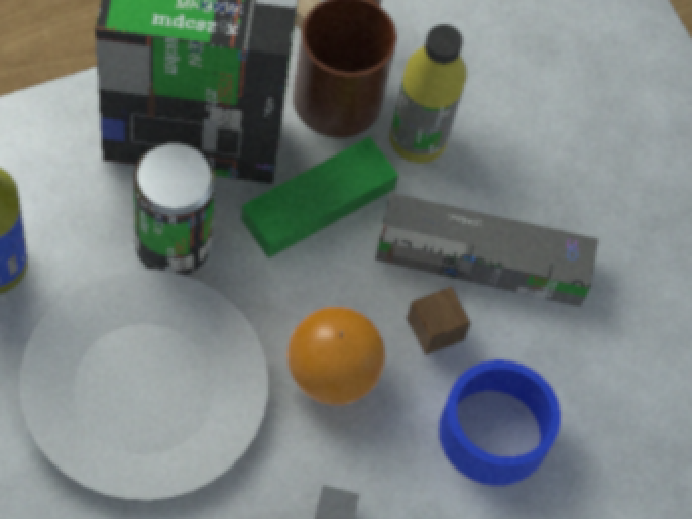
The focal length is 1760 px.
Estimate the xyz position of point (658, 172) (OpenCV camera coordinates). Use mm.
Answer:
(275, -76, 1593)

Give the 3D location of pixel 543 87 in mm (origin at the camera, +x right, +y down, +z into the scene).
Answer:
(177, -154, 1621)

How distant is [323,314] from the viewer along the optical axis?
1.43 metres

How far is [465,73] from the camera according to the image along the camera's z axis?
58.41 inches

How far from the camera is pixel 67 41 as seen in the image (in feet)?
7.69

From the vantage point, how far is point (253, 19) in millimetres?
1380

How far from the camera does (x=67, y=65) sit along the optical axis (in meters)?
2.33

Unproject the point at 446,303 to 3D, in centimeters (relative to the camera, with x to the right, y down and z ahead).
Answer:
(8.3, 3.7, 147.3)

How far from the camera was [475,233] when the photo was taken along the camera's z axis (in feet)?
4.93

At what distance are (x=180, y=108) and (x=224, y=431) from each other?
269 mm

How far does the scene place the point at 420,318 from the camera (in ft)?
4.81

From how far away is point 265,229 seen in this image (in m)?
1.50

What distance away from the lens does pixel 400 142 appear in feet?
5.11
